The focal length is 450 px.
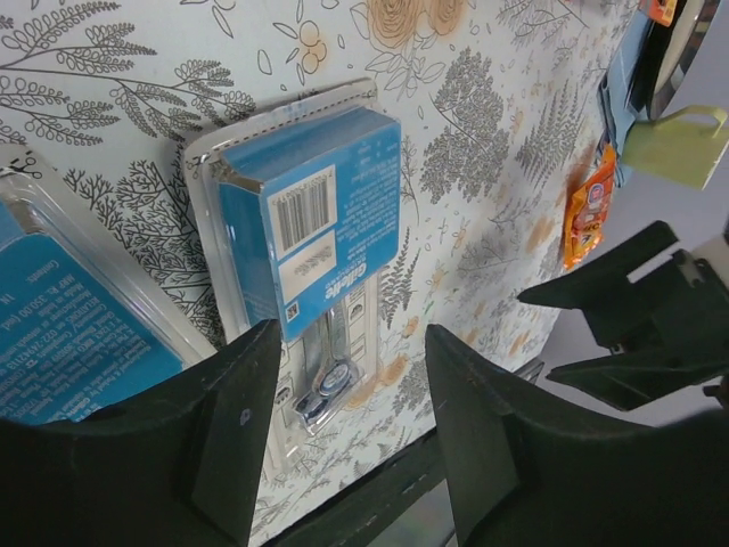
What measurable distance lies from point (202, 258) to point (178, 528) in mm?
113

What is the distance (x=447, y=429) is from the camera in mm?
113

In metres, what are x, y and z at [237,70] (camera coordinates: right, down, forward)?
(-0.039, -0.069, 0.148)

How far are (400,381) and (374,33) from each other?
267 millimetres

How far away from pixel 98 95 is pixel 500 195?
1.022 feet

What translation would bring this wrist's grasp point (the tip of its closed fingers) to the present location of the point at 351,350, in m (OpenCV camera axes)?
(-0.001, 0.028, 0.136)

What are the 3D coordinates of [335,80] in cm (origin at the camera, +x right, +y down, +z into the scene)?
(-0.8, -8.1, 18.2)

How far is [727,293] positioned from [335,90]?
30.8cm

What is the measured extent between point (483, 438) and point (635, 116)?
2.132ft

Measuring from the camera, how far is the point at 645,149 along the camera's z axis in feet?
1.986

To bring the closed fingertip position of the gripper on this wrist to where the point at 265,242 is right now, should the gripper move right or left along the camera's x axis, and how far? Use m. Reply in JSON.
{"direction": "left", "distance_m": 0.029}

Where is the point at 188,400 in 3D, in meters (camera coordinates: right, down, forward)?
(-0.030, 0.022, 0.081)

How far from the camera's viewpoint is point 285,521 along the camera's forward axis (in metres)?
0.318

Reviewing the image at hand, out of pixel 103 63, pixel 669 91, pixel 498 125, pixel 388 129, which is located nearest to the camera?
pixel 103 63

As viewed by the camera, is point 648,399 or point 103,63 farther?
point 648,399

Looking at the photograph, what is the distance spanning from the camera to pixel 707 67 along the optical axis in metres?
0.714

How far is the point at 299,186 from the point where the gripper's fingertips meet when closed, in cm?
5.3

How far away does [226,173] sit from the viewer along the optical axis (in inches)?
5.79

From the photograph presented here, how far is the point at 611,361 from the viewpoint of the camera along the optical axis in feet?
1.038

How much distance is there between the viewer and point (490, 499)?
0.258ft

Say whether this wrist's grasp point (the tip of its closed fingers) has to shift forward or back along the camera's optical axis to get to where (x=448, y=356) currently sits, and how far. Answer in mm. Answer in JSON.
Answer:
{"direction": "back", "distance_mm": 37}

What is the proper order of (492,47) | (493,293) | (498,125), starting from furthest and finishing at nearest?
(493,293) > (498,125) > (492,47)

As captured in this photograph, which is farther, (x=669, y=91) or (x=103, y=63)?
(x=669, y=91)

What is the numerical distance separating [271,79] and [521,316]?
52.5 centimetres

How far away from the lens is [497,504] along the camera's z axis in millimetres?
75

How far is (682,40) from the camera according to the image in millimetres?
588

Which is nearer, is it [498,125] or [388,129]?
[388,129]
